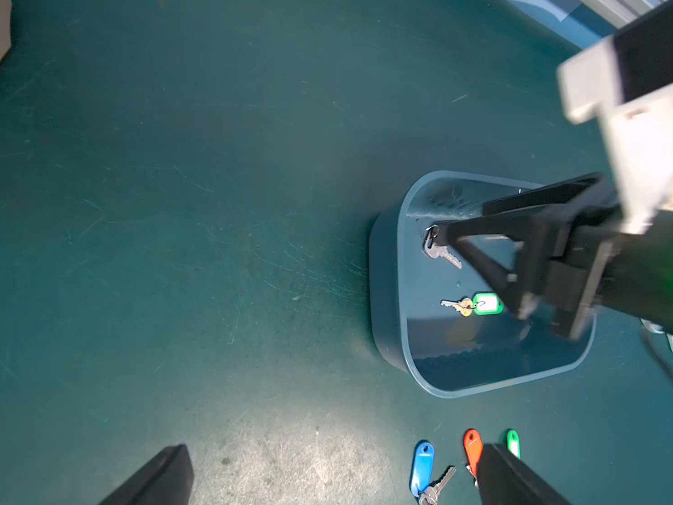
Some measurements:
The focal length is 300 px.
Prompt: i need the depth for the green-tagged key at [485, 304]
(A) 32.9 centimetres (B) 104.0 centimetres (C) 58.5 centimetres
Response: A

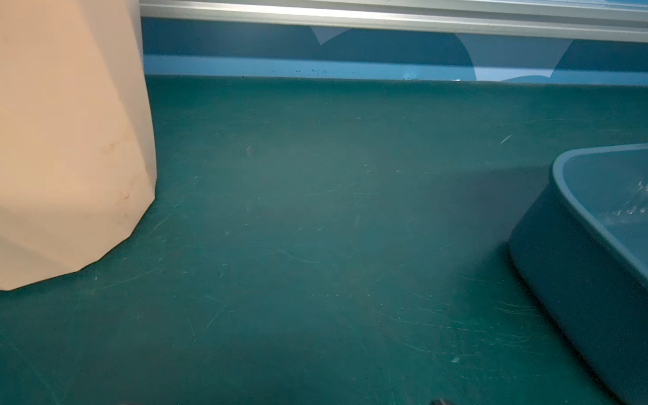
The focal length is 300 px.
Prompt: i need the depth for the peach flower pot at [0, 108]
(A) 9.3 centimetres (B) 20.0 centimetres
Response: A

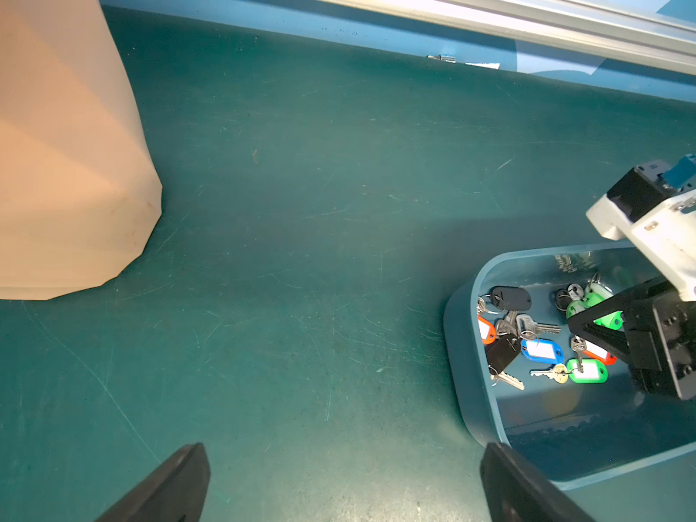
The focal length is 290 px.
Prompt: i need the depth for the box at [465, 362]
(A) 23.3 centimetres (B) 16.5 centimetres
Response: A

